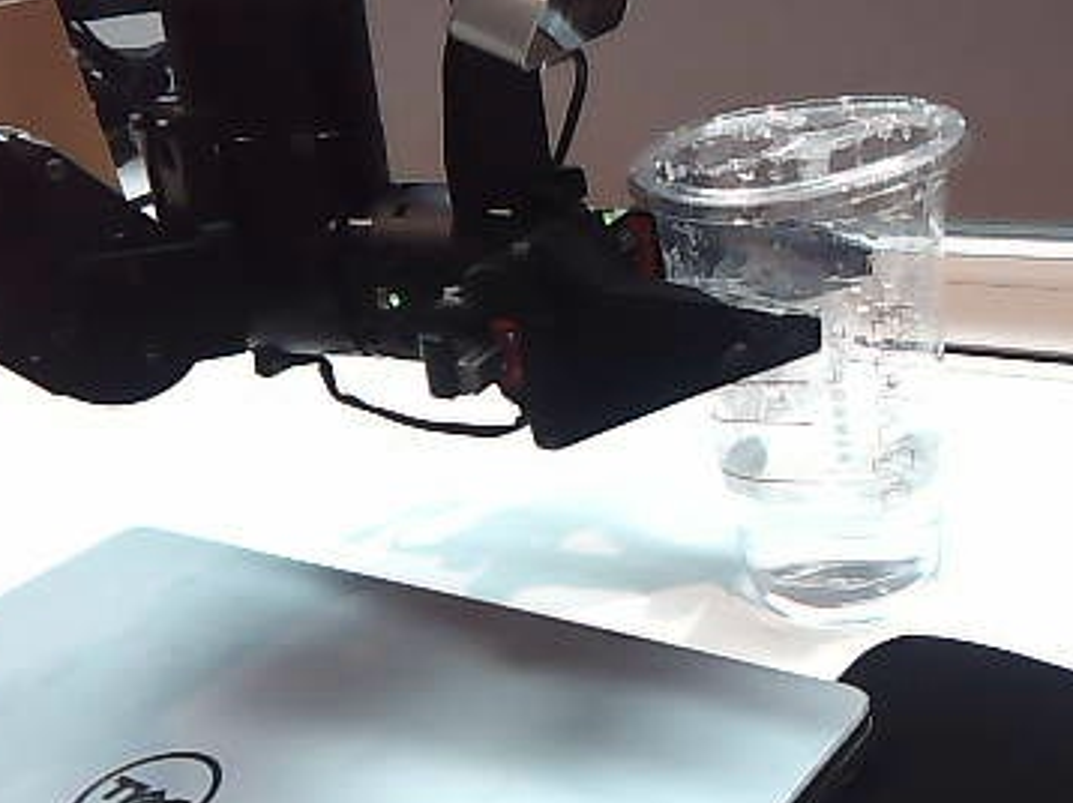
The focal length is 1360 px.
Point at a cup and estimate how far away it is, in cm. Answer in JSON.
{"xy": [828, 364], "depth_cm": 38.7}
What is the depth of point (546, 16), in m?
0.359
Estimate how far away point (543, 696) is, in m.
0.378
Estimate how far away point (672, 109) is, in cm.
79.8
